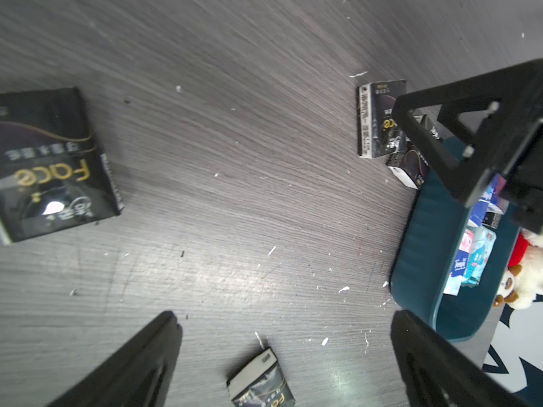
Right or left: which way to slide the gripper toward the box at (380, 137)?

Right.

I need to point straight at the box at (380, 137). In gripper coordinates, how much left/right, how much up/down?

9.3 cm to the right, then 3.8 cm up.

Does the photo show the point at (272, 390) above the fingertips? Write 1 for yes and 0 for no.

0.

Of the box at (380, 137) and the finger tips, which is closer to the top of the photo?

The box at (380, 137).

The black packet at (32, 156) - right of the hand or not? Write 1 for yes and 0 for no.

0

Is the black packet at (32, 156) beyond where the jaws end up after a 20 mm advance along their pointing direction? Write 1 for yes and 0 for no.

1

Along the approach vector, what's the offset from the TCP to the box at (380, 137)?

14.9 cm.

